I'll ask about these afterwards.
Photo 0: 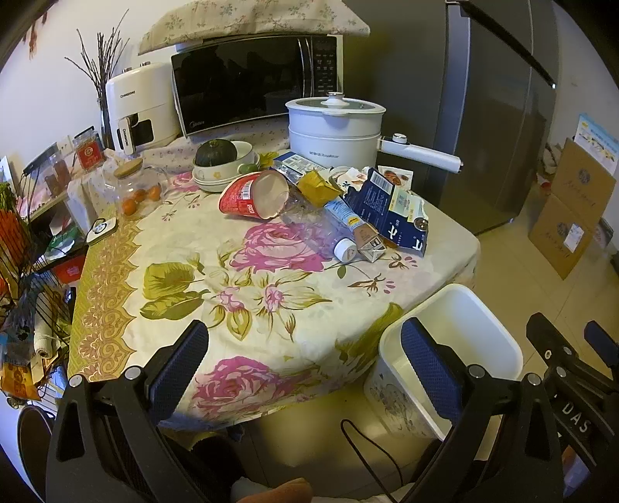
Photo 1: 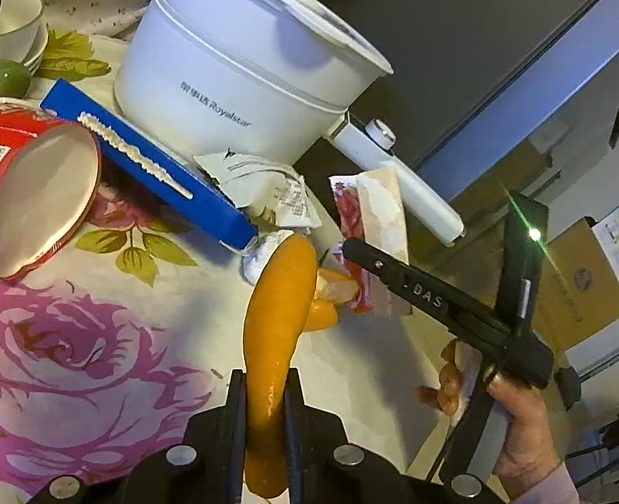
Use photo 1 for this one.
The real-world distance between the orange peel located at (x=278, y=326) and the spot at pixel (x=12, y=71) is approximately 22.8 cm.
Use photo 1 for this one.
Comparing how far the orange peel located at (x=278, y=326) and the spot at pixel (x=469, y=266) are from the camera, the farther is the spot at pixel (x=469, y=266).
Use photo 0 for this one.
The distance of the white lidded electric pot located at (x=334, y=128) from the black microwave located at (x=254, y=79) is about 28.3 cm.
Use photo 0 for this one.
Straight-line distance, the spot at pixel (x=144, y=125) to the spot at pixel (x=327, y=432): 94.7 cm.
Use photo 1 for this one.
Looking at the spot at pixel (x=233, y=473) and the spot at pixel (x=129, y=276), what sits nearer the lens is the spot at pixel (x=233, y=473).
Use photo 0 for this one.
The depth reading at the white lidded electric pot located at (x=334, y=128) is 42.6 cm.
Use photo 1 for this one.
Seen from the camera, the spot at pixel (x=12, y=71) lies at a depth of 16.4 cm.
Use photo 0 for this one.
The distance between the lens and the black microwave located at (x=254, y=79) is 48.3 cm.
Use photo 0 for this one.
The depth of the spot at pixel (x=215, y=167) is 46.0 cm.
